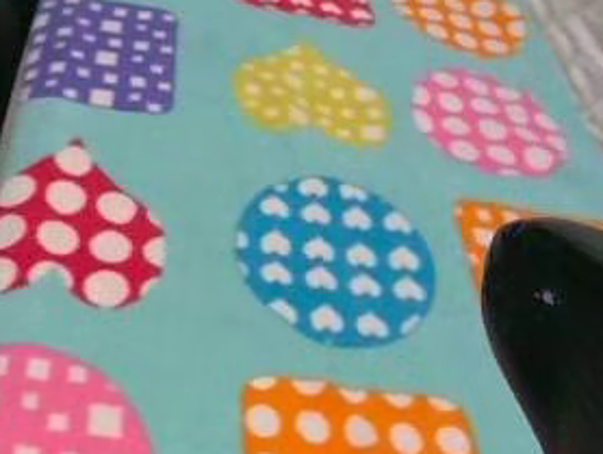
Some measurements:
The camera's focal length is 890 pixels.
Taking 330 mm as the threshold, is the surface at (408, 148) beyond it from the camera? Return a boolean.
true

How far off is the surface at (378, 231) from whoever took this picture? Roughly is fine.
Measured from the camera, the surface at (378, 231) is 620 mm away.

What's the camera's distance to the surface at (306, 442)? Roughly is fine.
The distance from the camera to the surface at (306, 442) comes out to 485 mm.

